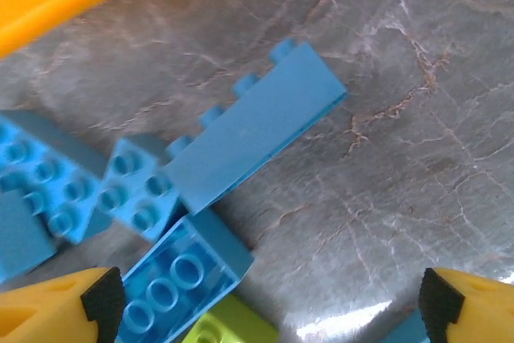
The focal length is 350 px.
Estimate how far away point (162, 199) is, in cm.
13.4
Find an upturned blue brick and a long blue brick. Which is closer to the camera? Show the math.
Upturned blue brick: pixel (180, 284), depth ≈ 13.4 cm
Long blue brick: pixel (253, 132), depth ≈ 11.1 cm
Depths: 11.1 < 13.4
Closer: long blue brick
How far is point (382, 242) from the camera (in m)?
0.13
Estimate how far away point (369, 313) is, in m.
0.14
